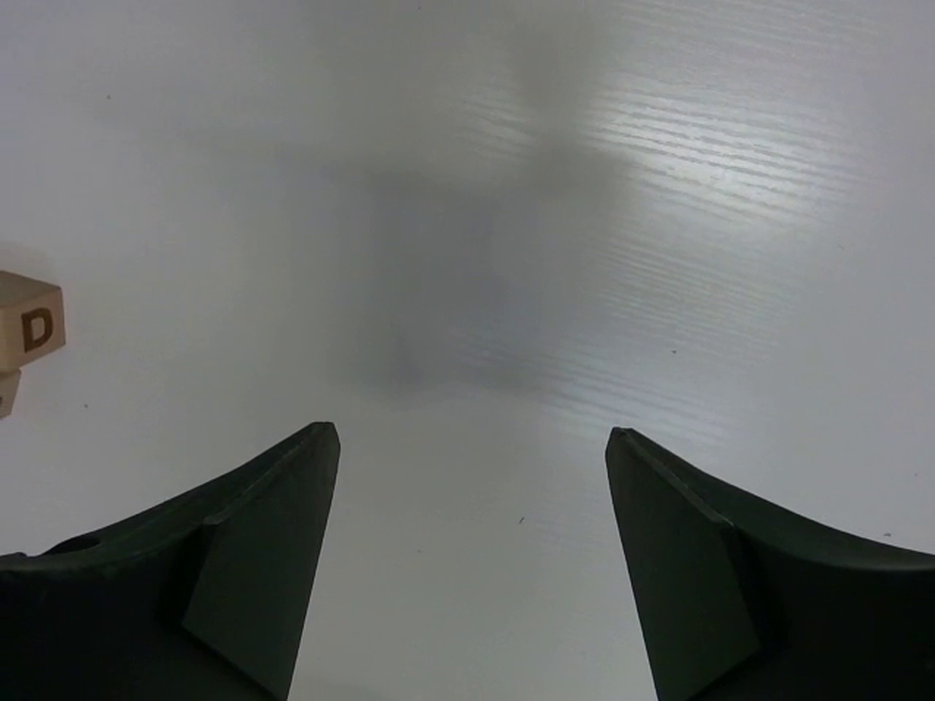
The wood block near [31, 303] sideways from the fingers: how far?
[1] right by 18.3 cm
[2] left by 18.3 cm
=> 2
How far away along the pointing direction is the wood block near [31, 303] from the gripper fingertips?
[1] 1.8 cm
[2] 3.1 cm
[3] 9.3 cm
[4] 5.4 cm
=> 3
